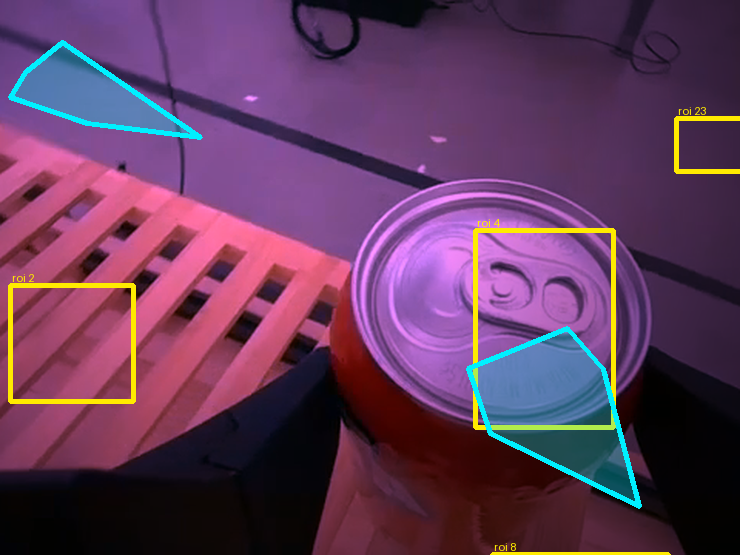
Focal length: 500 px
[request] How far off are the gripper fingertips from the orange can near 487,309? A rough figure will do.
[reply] ~3 centimetres
